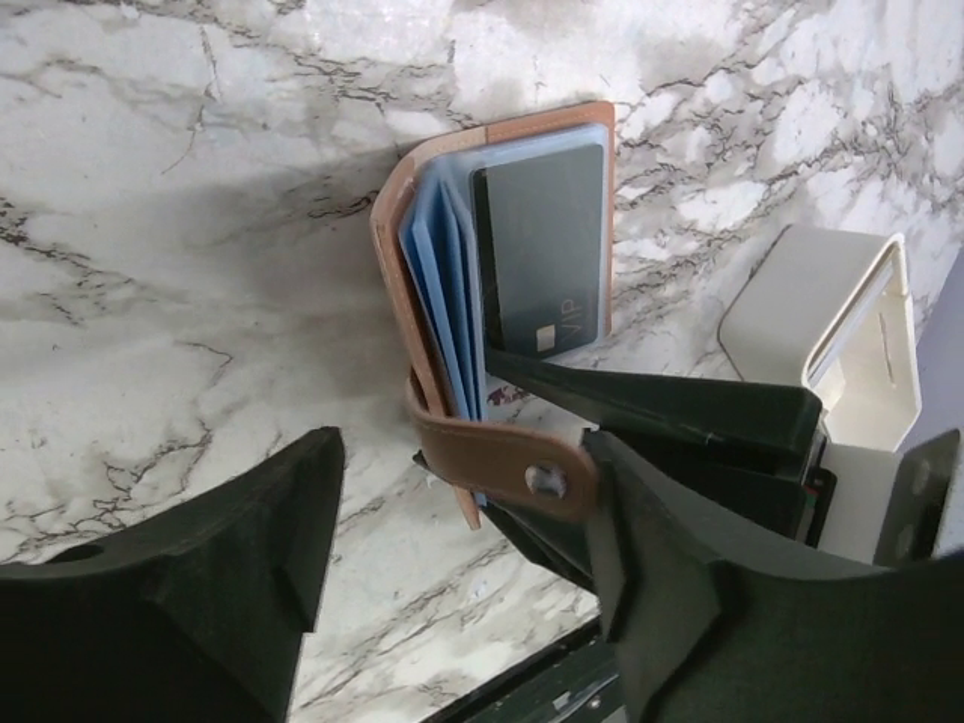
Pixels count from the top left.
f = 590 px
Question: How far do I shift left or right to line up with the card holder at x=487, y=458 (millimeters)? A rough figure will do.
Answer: right: 7 mm

